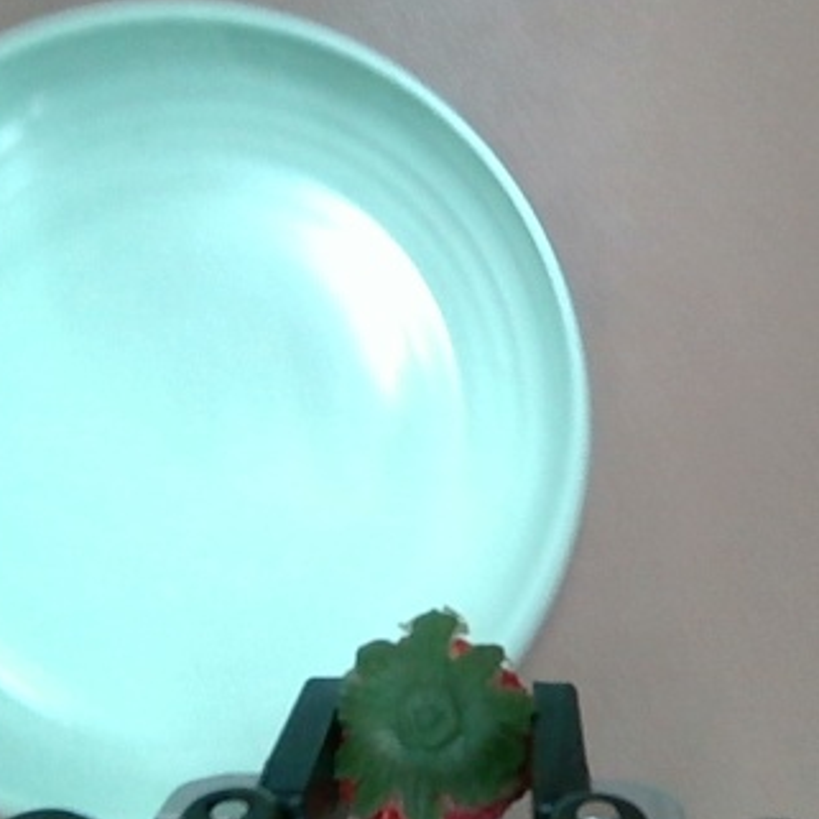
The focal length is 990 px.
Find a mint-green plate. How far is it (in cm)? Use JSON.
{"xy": [167, 378], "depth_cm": 25.3}
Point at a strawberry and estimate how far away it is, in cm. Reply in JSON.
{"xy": [432, 756], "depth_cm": 13.5}
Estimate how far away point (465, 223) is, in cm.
25.2
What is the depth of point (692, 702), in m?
0.257
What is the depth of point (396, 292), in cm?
25.6
